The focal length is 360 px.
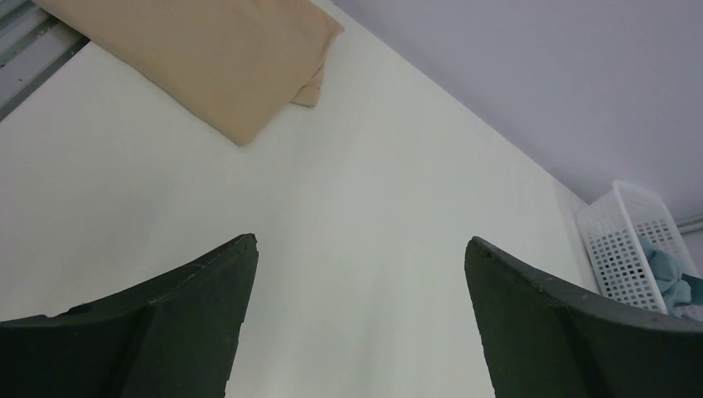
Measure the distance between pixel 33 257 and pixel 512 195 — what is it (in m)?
0.654

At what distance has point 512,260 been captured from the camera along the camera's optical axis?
0.112 m

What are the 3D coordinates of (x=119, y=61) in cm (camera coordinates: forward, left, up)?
(34.6, 23.2, 13.4)

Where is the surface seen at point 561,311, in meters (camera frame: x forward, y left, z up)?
(0.077, -0.044, -0.024)

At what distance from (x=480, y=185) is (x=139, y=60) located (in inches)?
20.01

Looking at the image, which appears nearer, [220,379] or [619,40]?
[220,379]

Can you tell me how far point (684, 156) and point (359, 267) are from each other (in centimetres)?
72.3

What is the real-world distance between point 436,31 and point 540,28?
0.160 meters

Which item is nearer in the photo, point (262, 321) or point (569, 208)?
point (262, 321)

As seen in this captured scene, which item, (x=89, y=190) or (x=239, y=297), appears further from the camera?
(x=89, y=190)

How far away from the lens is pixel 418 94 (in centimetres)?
60.8

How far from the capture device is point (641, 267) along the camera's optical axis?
627 millimetres

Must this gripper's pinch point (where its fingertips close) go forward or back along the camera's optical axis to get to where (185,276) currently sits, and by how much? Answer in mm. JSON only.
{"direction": "back", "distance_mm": 51}

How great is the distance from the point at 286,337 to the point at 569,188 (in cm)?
73.8

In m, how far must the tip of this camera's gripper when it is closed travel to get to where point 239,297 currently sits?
0.050

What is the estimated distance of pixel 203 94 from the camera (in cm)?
37.0

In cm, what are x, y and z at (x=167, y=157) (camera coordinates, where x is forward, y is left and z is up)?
(33.7, 17.9, 3.9)

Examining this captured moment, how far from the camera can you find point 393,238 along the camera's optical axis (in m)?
0.453

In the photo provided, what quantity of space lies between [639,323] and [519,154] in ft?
2.410

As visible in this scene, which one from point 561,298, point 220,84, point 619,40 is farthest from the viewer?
point 619,40

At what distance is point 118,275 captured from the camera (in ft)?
0.919

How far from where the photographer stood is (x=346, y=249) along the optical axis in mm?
409

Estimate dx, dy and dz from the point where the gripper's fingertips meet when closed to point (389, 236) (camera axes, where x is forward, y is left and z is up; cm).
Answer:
(30.1, -4.0, -2.8)

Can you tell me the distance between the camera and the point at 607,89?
616 millimetres

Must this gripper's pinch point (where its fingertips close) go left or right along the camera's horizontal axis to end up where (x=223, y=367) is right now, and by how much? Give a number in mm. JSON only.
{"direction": "left", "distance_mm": 44}

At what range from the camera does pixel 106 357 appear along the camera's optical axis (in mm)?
63

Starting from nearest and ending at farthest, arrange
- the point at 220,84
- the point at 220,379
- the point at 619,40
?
the point at 220,379, the point at 220,84, the point at 619,40
